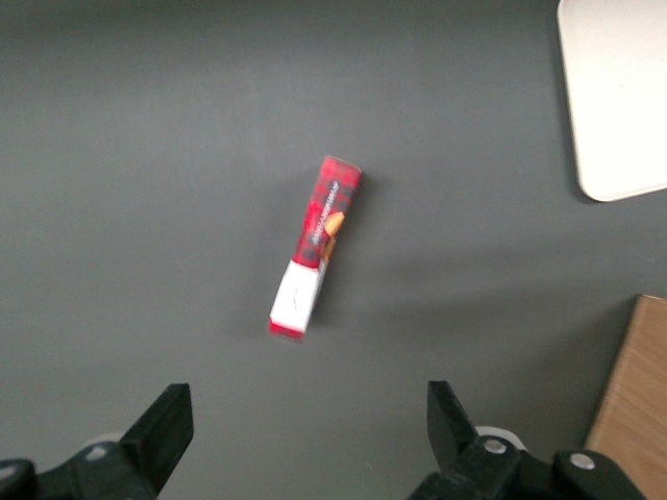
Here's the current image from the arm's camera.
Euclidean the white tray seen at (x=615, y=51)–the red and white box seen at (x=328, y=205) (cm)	39.3
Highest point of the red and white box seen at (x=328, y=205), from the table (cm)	9.7
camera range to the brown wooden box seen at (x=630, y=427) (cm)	51.6
